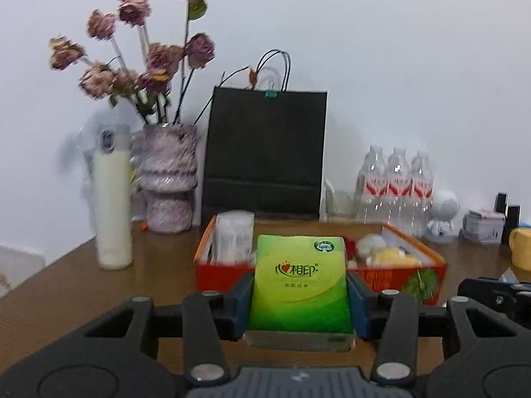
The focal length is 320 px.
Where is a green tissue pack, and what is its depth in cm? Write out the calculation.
Pixel: (301, 282)
Opposite edges: (254, 282), (346, 286)
Apparent size = √((346 - 254)² + (286 - 282)²) = 92 px
Actual size ≈ 4.0 cm
Depth = focal length × actual size / apparent size = 320 × 4.0 / 92 = 13.9 cm
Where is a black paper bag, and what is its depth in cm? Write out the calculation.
Pixel: (265, 154)
Opposite edges: (204, 156), (322, 162)
Apparent size = √((322 - 204)² + (162 - 156)²) = 118 px
Actual size ≈ 24.6 cm
Depth = focal length × actual size / apparent size = 320 × 24.6 / 118 = 66.7 cm
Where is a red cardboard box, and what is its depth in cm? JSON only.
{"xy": [388, 278], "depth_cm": 37.8}
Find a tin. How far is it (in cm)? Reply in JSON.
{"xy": [484, 226], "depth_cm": 76.0}
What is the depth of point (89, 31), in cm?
46.8
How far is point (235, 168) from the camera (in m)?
0.65
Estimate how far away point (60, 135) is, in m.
0.69
